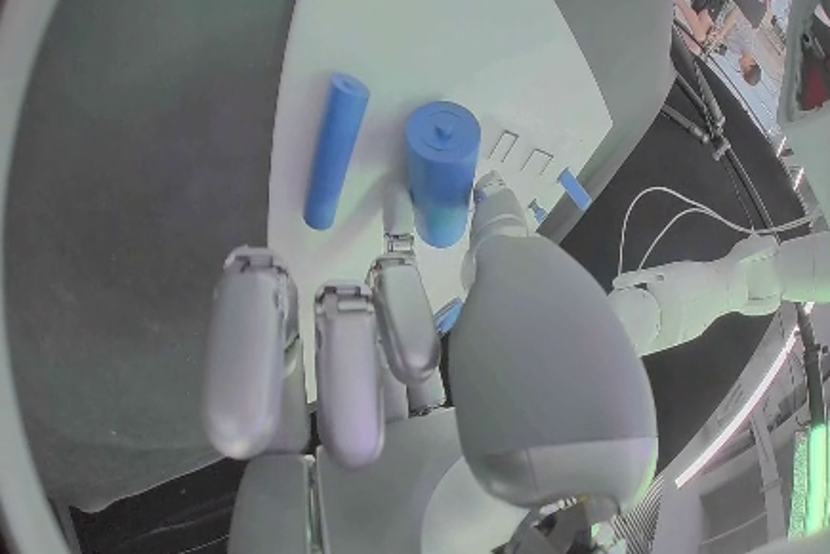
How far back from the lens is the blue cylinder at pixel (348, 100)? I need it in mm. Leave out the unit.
73

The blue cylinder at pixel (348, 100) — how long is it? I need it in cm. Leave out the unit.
4.9

